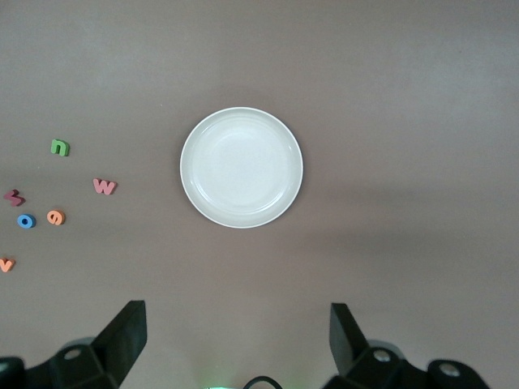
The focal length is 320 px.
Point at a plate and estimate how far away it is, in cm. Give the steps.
Position in the image: (240, 160)
Edge pixels: (180, 167), (302, 167)
Size in pixels = 302 − 180 = 122 px
Real size ≈ 19.8 cm
Distance from the camera = focal length × real size / size in pixels = 320 × 19.8 / 122 = 51.9 cm
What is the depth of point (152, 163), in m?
0.528
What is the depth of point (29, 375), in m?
0.102
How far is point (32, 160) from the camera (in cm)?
52.5
